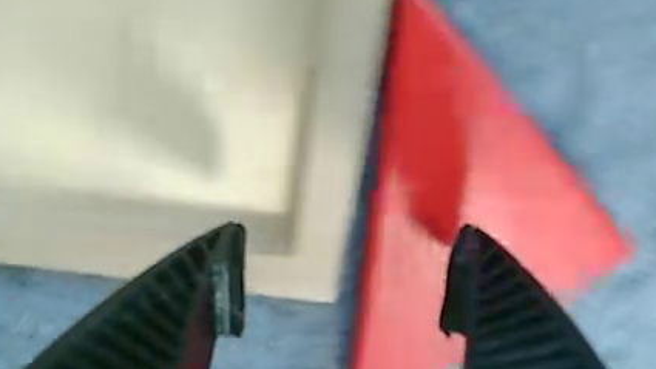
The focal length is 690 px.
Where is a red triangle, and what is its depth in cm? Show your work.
Pixel: (466, 158)
Edge pixels: (372, 195), (613, 222)
Size in pixels = sqrt((613 - 372)^2 + (222 - 195)^2) = 243 px
Actual size: about 4.6 cm
Distance = focal length * actual size / size in pixels = 690 * 4.6 / 243 = 13.1 cm
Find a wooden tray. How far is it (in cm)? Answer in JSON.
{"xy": [119, 84], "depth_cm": 12.8}
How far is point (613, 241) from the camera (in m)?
0.133
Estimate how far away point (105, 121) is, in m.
0.131
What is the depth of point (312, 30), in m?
0.121
